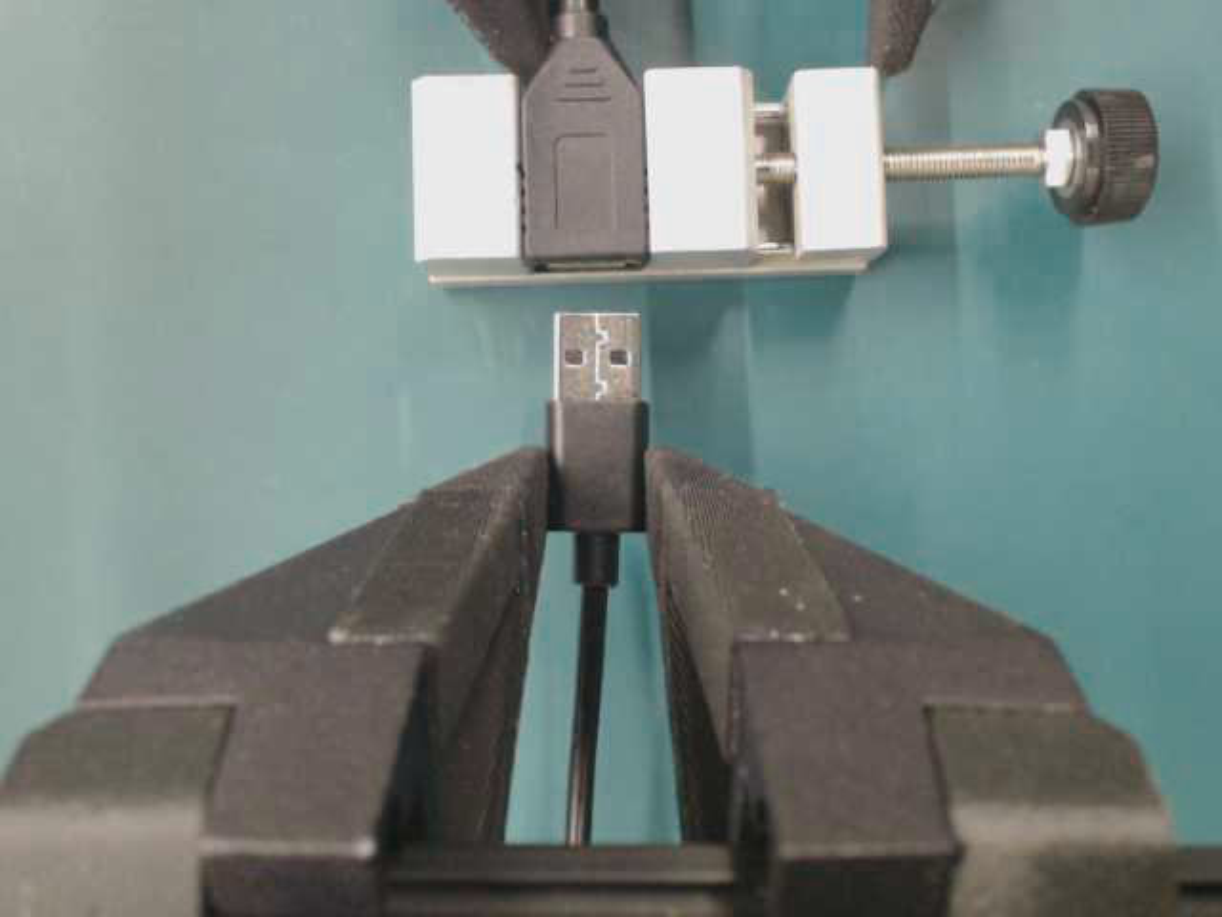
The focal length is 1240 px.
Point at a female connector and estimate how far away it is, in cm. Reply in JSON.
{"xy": [577, 165], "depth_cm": 15.3}
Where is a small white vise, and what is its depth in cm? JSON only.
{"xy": [697, 165], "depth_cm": 15.6}
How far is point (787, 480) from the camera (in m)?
0.188
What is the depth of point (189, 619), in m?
0.089
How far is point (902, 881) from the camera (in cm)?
6.8
